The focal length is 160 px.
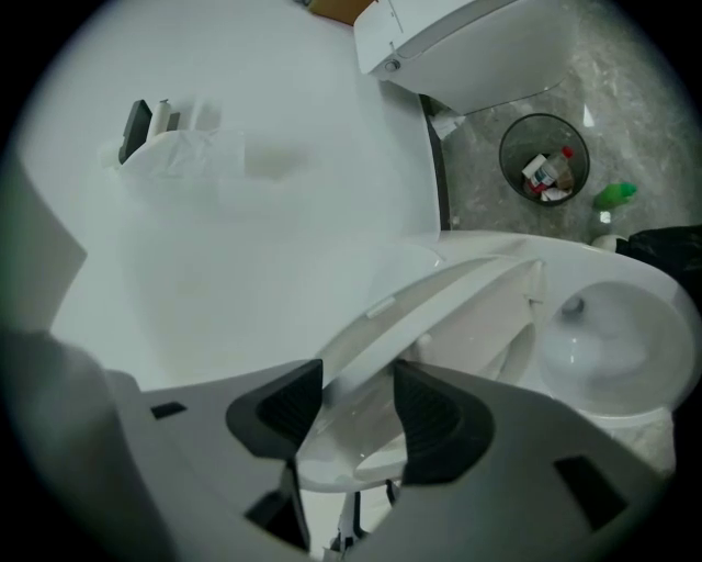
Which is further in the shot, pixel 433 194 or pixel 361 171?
pixel 433 194

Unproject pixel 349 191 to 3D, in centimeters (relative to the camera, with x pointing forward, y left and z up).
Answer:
(45.9, 2.1, 26.6)

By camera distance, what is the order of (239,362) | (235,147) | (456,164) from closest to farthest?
(235,147) → (239,362) → (456,164)

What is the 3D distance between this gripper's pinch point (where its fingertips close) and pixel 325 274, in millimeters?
369

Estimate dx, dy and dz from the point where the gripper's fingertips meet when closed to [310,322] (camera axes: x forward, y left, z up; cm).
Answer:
(35.4, 12.4, -6.8)

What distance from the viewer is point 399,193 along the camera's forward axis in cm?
55.7

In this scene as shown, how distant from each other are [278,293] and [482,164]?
35.60 inches

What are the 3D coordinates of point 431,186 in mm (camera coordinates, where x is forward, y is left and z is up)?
(640, -334, 419)

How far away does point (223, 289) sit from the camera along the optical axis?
331 mm

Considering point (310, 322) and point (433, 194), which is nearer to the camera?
point (310, 322)

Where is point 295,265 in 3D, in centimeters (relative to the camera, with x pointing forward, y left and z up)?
(41.6, 15.9, 4.0)

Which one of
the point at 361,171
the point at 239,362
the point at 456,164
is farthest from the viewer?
the point at 456,164

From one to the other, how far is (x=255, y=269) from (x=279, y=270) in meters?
0.060

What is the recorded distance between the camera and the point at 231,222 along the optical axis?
0.320 meters

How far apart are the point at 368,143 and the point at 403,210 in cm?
26.6

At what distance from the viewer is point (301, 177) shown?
382mm

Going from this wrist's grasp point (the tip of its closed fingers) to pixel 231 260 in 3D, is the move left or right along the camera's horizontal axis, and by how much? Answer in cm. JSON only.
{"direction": "left", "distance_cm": 28.6}

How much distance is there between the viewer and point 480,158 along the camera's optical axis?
501 millimetres

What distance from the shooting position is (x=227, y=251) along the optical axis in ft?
1.069

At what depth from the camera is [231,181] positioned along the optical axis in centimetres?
30.0

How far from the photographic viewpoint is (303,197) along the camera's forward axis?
0.396 m

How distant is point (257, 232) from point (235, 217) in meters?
0.063

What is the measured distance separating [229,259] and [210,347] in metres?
0.233

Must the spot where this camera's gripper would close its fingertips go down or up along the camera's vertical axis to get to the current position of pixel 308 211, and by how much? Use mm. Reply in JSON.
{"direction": "up", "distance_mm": 236}

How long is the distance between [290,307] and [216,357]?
0.244m

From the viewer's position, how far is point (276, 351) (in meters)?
0.419

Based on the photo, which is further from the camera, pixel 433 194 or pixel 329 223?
pixel 433 194
